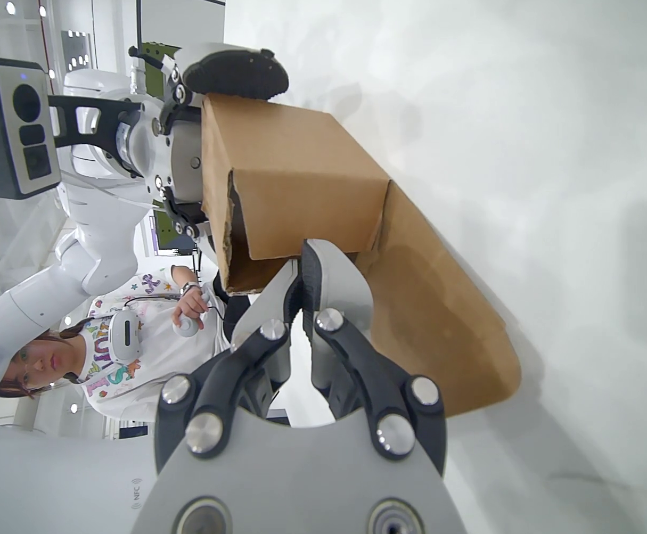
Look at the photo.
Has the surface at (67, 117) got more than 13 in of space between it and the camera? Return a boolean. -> false
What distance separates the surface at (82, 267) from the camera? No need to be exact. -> 15 in
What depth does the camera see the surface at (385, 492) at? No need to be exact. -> 2 in
